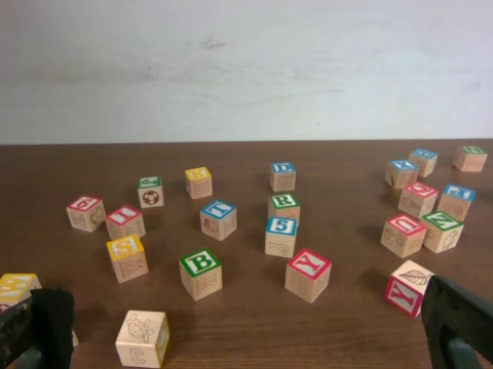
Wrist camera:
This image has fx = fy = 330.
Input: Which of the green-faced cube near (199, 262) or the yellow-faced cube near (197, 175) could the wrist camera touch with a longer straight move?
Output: The yellow-faced cube
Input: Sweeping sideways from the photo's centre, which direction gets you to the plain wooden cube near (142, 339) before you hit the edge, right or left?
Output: Left
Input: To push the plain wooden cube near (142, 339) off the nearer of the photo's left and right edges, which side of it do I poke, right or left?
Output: Right
